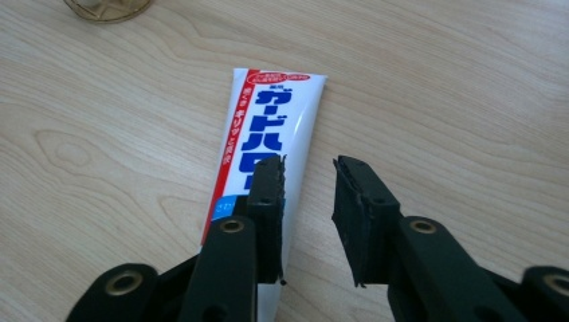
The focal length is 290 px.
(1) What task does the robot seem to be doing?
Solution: It seems to be reaching down to pick up the white tube from the table.
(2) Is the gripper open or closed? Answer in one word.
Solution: Open
(3) Of point (265,51) and point (411,156), which is a longer way from the camera? Answer in JSON.
Solution: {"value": "point (265,51)"}
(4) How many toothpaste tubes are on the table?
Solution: There is one toothpaste tube on the table.
(5) Give me the depth of the toothpaste tube @ (269,126). Answer in mm. A rough figure will do. Answer in JSON.
Solution: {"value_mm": 155}
